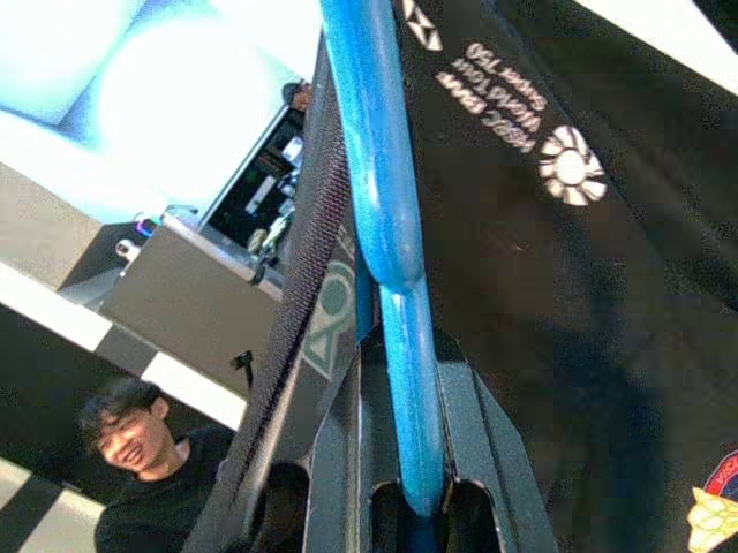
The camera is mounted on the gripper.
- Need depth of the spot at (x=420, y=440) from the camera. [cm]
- 6.5cm.
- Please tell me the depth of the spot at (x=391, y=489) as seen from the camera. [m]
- 0.065m.
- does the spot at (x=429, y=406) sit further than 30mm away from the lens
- Yes.
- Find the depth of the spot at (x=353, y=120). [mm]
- 60mm.
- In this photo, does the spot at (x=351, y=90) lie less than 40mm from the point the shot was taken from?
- No.
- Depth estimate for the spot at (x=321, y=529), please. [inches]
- 2.4in.
